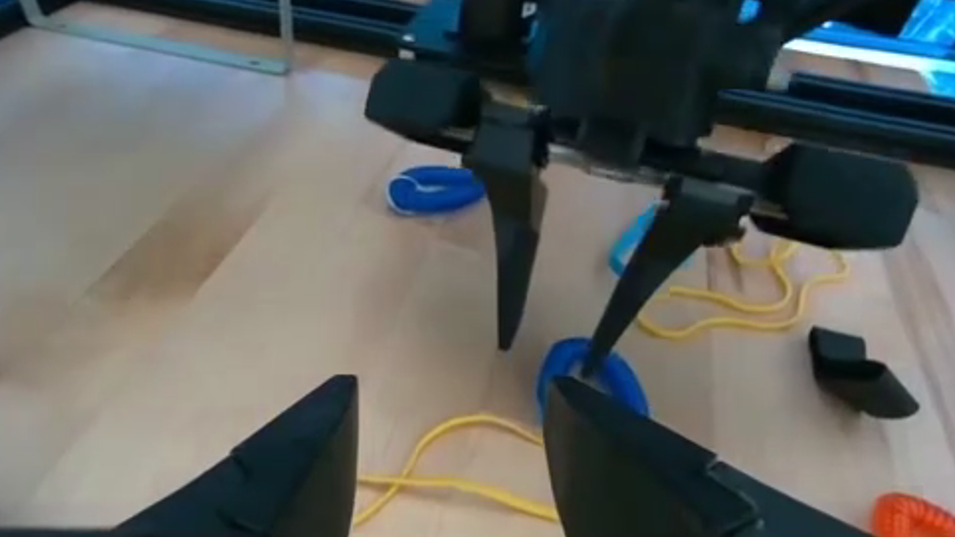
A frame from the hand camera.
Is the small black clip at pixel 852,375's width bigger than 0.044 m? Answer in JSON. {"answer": false}
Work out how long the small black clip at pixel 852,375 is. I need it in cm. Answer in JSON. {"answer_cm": 5.0}
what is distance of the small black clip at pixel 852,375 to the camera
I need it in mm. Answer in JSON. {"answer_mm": 264}
